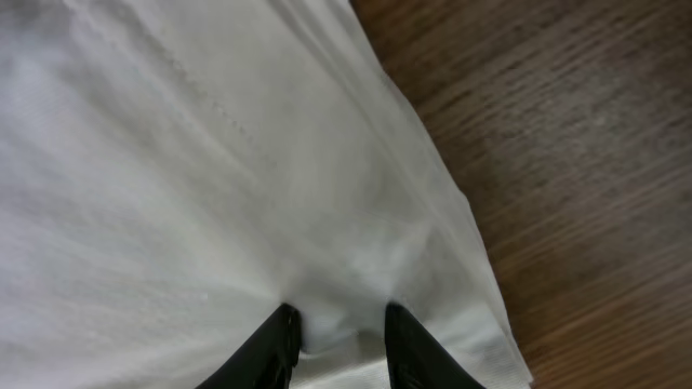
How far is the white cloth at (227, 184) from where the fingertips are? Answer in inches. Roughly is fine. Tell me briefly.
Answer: Measured at the fingertips, my distance to the white cloth at (227, 184) is 2 inches.
